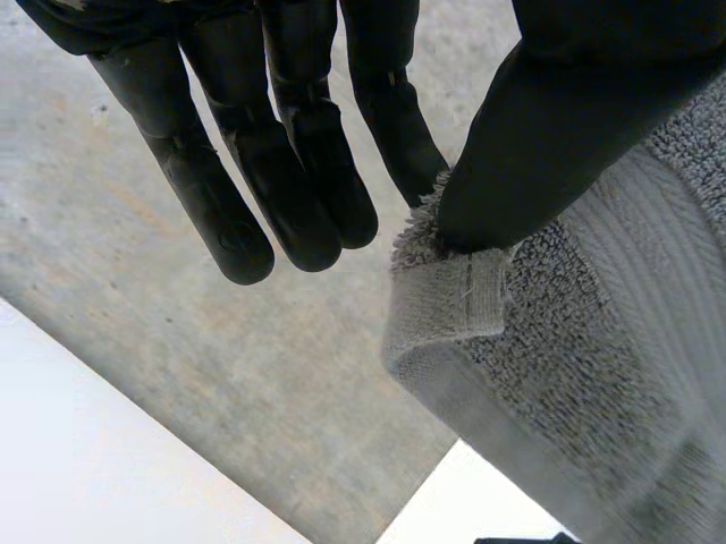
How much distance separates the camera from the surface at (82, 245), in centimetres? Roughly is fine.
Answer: 64 centimetres.
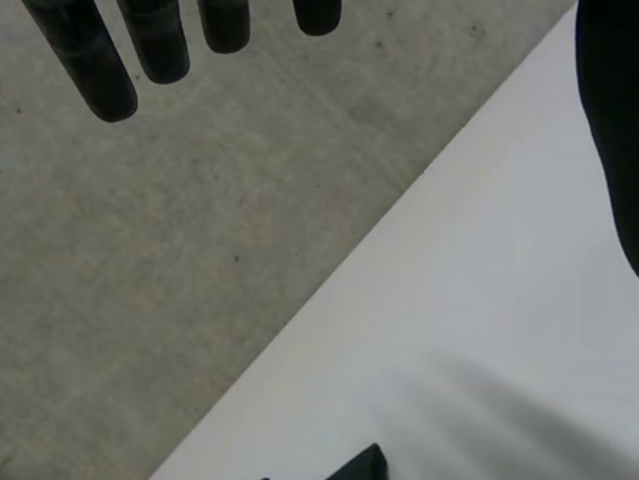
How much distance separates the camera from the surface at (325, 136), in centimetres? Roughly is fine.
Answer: 68 centimetres.
